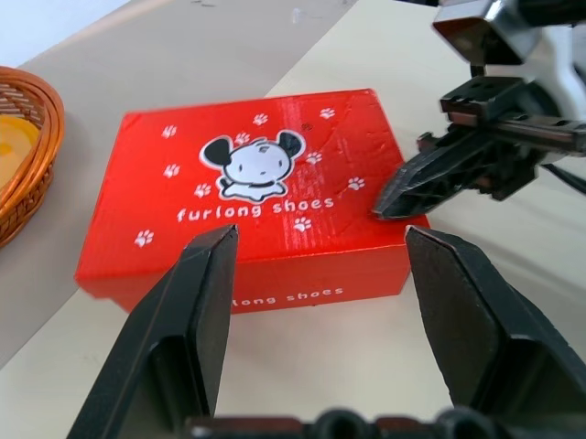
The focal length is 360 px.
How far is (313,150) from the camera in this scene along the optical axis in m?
0.251

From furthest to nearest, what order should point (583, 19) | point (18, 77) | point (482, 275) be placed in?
point (18, 77), point (583, 19), point (482, 275)

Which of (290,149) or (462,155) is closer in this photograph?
(462,155)

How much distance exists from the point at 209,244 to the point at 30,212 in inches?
12.69

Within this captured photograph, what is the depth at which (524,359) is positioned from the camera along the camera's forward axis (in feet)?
0.202

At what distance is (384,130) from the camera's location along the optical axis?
257 mm

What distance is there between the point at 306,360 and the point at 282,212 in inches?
3.97

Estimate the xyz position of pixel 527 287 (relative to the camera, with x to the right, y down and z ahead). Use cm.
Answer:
(17.1, 4.9, 25.8)

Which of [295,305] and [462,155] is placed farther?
[295,305]

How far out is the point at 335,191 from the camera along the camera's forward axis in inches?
8.87

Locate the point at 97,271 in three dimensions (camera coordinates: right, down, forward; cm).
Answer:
(-11.0, 2.9, 20.4)

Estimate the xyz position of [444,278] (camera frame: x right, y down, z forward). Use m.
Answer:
(0.034, 0.013, 0.079)

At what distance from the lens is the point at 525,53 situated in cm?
16.5

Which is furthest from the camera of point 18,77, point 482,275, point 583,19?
point 18,77

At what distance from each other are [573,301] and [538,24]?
19.3cm

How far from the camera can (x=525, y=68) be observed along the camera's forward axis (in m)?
0.175

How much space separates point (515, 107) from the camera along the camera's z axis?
17.4 cm

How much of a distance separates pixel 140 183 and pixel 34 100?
20.9 centimetres

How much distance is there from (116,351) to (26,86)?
39.6cm

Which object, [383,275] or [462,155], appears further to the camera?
[383,275]

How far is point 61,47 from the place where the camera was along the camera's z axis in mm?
530

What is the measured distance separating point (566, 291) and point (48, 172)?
0.428 meters

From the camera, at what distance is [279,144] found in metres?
0.256
